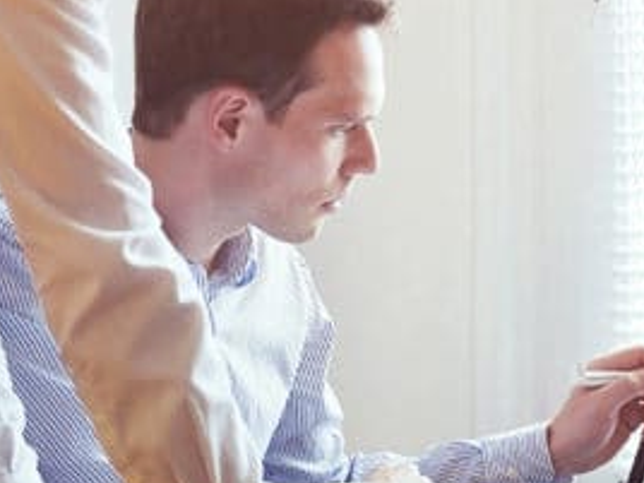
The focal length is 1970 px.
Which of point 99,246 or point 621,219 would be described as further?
point 621,219

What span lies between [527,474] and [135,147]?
0.59 metres

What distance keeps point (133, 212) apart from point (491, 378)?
68.1 inches

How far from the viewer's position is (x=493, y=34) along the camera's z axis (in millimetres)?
3061

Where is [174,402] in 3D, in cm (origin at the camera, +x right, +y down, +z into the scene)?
(-10, 11, 135)

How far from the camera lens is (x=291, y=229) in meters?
2.13

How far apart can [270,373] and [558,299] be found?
3.17 feet

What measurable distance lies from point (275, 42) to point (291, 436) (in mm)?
467

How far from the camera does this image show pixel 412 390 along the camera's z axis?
10.3 feet

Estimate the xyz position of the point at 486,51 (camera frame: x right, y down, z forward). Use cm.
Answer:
(26, -30, 306)

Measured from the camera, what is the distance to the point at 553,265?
307cm

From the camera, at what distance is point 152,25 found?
2114mm

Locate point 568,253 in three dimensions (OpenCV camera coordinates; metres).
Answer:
(0.38, 0.02, 3.05)

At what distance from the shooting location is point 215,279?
219 centimetres

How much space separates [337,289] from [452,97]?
14.4 inches

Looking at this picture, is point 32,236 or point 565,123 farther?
point 565,123

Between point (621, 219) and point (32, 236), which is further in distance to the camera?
point (621, 219)

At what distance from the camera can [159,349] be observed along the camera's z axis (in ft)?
4.44

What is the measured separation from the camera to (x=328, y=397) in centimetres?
230

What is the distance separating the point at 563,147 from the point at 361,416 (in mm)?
539

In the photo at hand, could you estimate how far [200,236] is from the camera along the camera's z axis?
6.93ft
